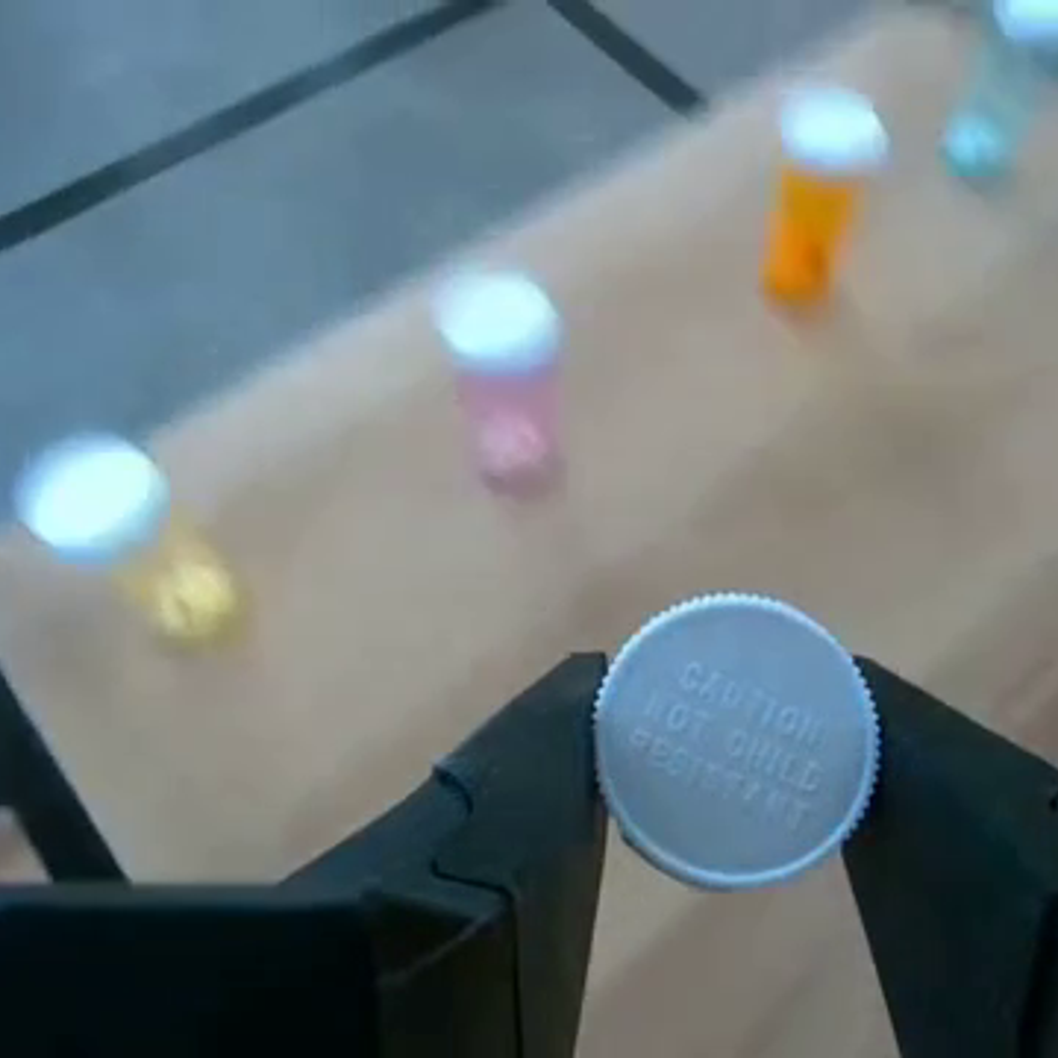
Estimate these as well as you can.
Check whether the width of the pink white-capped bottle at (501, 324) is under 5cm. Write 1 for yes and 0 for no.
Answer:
1
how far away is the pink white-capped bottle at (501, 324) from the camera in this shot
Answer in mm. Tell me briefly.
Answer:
The pink white-capped bottle at (501, 324) lies at roughly 221mm from the camera.
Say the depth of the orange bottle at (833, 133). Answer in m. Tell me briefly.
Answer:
Seen from the camera, the orange bottle at (833, 133) lies at a depth of 0.259m.
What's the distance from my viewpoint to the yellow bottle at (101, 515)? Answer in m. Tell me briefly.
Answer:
Relative to the camera, the yellow bottle at (101, 515) sits at a depth of 0.195m.
